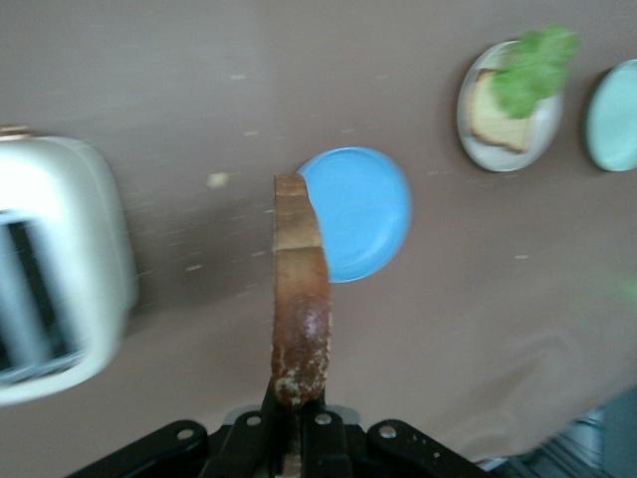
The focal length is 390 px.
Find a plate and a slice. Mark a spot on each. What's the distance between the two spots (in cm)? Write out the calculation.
Plate: at (359, 193), depth ≈ 58.1 cm
Slice: at (492, 124), depth ≈ 62.6 cm
Difference across the image ≈ 25.1 cm
Depth difference = 62.6 - 58.1 = 4.5 cm
Straight-line distance = √(difference across the image² + depth difference²) = √(25.1² + 4.5²) = 25.5 cm
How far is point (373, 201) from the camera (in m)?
0.593
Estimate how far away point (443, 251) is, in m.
0.674
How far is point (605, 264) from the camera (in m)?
0.843
